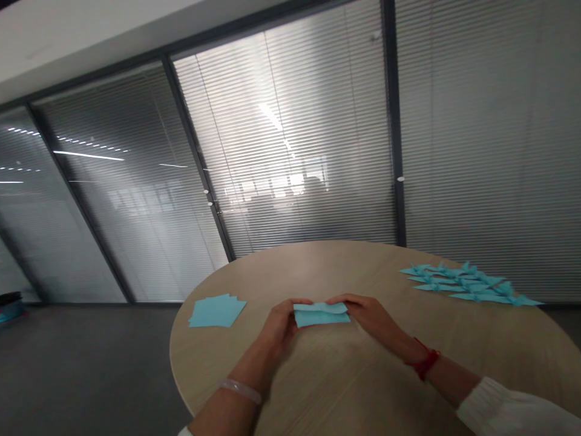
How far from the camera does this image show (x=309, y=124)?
3.450 ft

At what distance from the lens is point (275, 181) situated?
45.97 inches

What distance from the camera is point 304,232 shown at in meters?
1.356

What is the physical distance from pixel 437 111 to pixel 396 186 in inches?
18.47

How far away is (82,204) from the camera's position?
4.644ft

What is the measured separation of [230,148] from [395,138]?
0.894m

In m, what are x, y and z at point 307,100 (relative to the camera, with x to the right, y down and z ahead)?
(0.085, -0.808, 1.026)

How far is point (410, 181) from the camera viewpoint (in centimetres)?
109.9

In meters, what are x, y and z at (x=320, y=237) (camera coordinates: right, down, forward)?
(0.188, 0.167, 1.281)

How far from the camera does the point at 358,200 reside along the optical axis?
3.824 ft

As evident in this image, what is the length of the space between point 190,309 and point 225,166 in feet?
3.368

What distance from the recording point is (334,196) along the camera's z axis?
46.96 inches

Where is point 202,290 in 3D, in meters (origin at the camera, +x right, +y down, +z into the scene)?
(-0.300, 0.327, 0.628)

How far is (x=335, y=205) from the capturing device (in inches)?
48.22

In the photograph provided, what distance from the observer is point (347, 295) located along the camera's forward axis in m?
0.396

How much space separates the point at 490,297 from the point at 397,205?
2.565ft
